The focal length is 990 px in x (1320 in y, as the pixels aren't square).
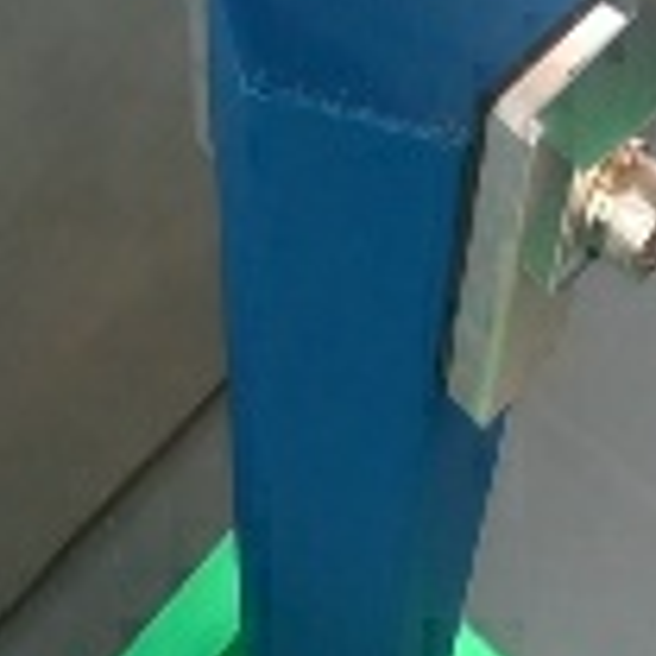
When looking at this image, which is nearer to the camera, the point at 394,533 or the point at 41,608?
the point at 394,533

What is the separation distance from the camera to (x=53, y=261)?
33.7cm

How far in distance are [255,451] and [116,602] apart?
187 mm

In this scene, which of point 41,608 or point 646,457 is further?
point 646,457

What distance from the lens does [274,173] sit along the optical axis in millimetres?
126

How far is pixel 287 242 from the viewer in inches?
5.26

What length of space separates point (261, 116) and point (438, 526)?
0.07 metres

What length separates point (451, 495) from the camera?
0.546 feet

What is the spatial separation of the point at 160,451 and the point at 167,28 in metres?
0.12

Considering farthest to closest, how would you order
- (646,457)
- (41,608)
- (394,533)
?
(646,457) > (41,608) > (394,533)

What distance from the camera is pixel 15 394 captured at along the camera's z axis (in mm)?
327

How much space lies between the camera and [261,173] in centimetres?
12.8

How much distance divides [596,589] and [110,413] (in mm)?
177

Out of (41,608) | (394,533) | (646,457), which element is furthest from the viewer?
(646,457)

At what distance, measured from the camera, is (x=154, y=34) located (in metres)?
0.36

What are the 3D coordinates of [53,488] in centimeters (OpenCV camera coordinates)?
(-9.4, 4.1, 33.4)

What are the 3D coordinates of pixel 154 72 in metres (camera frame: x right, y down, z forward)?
(-0.063, -0.069, 0.362)

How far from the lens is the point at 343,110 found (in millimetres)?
116

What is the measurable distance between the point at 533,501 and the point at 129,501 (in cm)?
14.7

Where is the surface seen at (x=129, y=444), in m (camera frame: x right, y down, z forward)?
(-0.071, 0.032, 0.350)

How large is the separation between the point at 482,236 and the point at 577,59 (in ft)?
0.06

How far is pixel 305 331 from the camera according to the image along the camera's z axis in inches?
5.62
